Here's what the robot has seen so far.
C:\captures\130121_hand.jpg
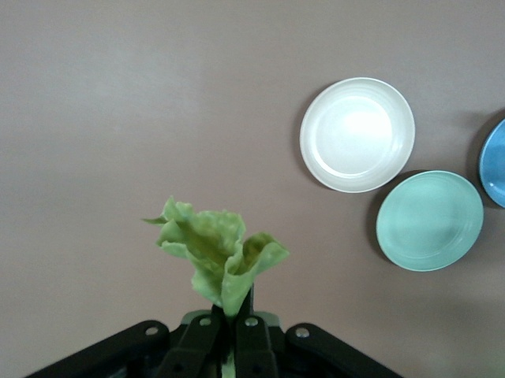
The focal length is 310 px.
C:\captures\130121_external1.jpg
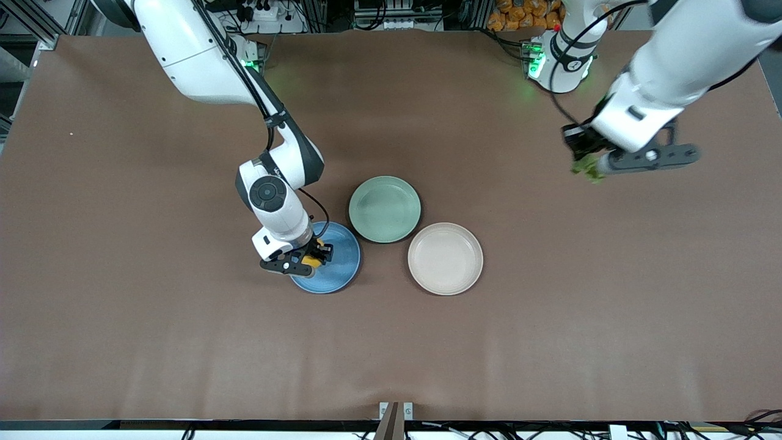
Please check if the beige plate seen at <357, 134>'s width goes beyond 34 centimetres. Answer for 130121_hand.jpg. no
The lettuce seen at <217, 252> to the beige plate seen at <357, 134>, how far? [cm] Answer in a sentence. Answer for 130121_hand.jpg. Measured in 3D, the distance from the lettuce seen at <217, 252> to the beige plate seen at <357, 134> is 46.7 centimetres.
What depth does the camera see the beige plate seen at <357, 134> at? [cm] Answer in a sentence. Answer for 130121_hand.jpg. The beige plate seen at <357, 134> lies at roughly 54.2 centimetres from the camera.
